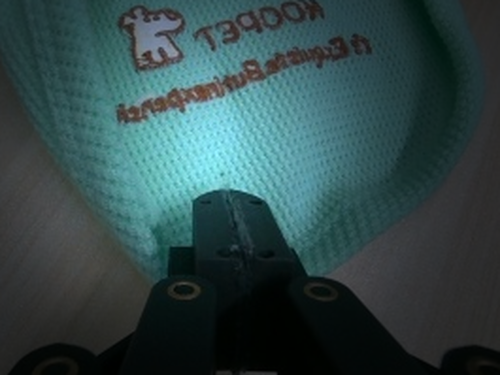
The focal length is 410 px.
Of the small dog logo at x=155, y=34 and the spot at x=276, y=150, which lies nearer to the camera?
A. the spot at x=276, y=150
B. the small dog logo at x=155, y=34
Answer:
A
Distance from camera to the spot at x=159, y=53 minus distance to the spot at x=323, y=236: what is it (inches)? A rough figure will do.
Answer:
1 in
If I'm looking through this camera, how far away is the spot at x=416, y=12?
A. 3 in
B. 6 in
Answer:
B
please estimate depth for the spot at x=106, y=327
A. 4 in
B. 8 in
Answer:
A
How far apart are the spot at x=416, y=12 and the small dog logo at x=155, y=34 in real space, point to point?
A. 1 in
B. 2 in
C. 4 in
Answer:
C
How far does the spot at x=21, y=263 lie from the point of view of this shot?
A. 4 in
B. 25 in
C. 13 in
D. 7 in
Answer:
A
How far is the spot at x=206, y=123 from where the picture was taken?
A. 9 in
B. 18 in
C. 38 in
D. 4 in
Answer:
D
